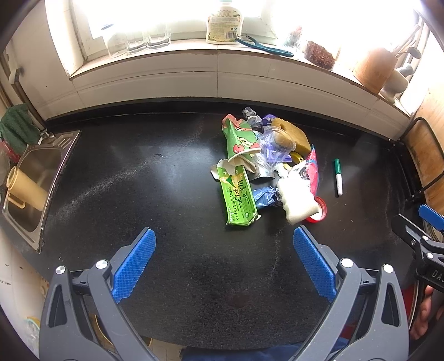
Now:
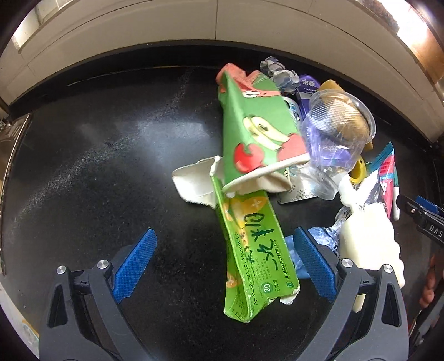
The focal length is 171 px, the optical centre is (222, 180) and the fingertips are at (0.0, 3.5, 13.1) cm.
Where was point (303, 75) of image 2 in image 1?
[267, 114]
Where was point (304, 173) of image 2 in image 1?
[260, 164]
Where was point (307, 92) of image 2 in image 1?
[268, 125]
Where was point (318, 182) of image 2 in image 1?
[268, 169]
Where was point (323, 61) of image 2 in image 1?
[280, 103]
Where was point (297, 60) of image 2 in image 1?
[264, 106]
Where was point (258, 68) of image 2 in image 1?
[242, 116]
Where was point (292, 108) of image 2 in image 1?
[256, 135]
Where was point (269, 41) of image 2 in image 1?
[247, 96]
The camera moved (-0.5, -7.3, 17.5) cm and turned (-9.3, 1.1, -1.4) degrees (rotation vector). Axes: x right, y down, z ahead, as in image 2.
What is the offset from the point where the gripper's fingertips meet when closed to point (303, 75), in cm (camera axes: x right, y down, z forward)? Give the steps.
Match in image 1: (267, 114)
Lens distortion: too large to triangulate
Depth ≈ 18.3 cm
Right of the camera ≈ 11.1 cm
Down from the camera ≈ -14.4 cm
Offset = (right, down, depth) − fingertips = (11.1, -14.4, 18.3) − (0.0, 3.5, 13.1) = (11.1, -17.9, 5.2) cm
If I closed now, would that point be between the fingertips? no
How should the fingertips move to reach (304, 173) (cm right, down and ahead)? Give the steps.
Match in image 1: (260, 164)
Lens distortion: too large to triangulate
Depth ≈ 14.5 cm
Right of the camera ≈ 7.5 cm
Down from the camera ≈ -0.6 cm
Offset = (right, down, depth) − fingertips = (7.5, -0.6, 14.5) − (0.0, 3.5, 13.1) = (7.5, -4.1, 1.4) cm
If I closed now, would that point be between the fingertips? no
